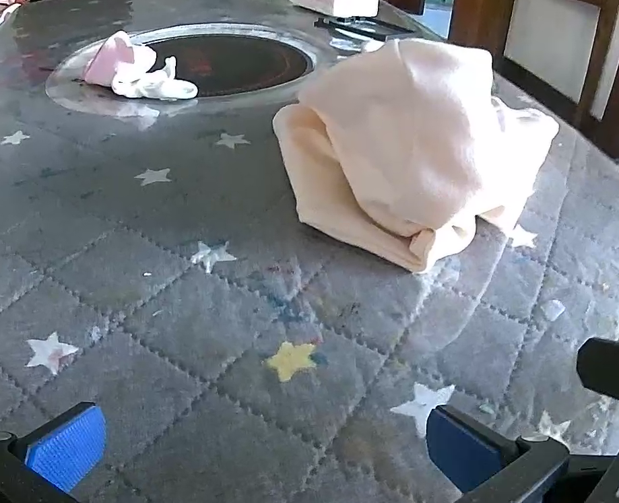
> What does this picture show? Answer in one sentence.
It shows a robot gripper's view of a star-patterned grey table with a crumpled peach cloth and a smaller pink and white bundle on it.
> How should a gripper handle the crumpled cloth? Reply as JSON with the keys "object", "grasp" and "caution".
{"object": "crumpled pale cloth", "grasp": "pinch a raised fold and lift slowly", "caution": "avoid catching the table covering beneath it"}
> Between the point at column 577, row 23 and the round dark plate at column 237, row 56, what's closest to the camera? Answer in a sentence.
Of the point at column 577, row 23 and the round dark plate at column 237, row 56, the one in front from the camera's view is the round dark plate at column 237, row 56.
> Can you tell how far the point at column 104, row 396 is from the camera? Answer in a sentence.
The camera is separated from the point at column 104, row 396 by 181 millimetres.
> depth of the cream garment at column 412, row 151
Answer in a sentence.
From the lens, the cream garment at column 412, row 151 is about 212 millimetres away.
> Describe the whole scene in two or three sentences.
A grey table surface with a quilted star pattern fills most of the view, with a crumpled pale peach cloth on it. Farther back, a pink and white bundle of fabric rests at the edge of a dark round area with a pale rim. Black gripper fingers, with blue visible on the left one, reach in from the bottom edge, and dark wooden furniture stands at the upper right.
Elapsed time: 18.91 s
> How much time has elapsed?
The elapsed time is 18.91 s.
